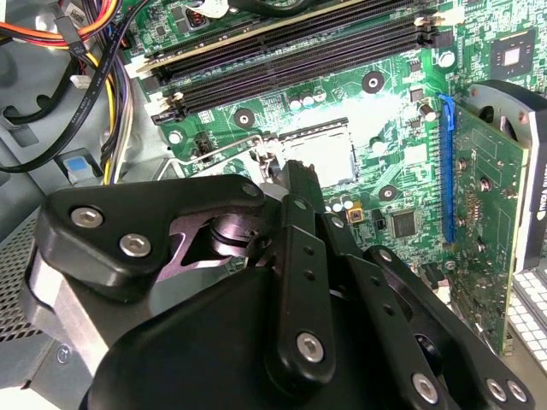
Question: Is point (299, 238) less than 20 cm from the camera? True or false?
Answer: true

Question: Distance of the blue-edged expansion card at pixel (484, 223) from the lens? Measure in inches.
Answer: Depth: 7.0 in.

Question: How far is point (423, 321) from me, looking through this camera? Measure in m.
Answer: Approximately 0.102 m.

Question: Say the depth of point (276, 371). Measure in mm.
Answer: Around 61 mm.

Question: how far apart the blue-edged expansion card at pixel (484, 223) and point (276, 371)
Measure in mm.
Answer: My estimate is 162 mm.

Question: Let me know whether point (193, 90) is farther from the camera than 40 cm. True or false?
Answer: false

